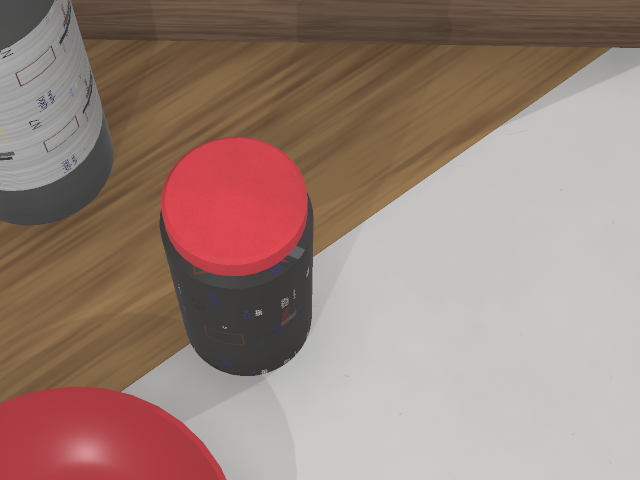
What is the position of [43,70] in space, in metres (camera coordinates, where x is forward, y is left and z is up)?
(0.502, 0.129, 0.079)

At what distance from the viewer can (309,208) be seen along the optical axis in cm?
47.9

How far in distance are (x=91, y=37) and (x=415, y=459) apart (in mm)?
324

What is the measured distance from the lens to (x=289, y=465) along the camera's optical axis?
0.549m

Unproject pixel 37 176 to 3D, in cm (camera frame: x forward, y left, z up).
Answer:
(56.4, 14.8, 3.3)

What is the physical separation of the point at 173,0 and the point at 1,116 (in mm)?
160

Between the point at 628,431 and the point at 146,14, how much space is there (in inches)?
14.29

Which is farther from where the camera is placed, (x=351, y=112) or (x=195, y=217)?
(x=351, y=112)

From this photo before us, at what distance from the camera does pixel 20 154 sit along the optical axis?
0.542m

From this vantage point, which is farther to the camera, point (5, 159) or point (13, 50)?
point (5, 159)

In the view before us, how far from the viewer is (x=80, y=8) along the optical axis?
0.639 meters

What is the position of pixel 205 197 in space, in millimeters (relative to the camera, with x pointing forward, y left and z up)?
(460, 49, 18)

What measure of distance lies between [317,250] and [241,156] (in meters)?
0.144

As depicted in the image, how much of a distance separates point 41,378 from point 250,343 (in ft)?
0.407

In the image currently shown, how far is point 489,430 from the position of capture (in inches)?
21.99

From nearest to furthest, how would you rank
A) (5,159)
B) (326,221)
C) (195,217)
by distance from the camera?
(195,217) → (5,159) → (326,221)

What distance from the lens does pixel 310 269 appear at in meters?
0.506

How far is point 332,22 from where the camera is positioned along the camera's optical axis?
649mm

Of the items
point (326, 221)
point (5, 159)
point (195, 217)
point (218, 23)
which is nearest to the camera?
point (195, 217)

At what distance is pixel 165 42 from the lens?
66.6cm

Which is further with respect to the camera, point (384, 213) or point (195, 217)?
point (384, 213)

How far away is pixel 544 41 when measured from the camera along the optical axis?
664 millimetres
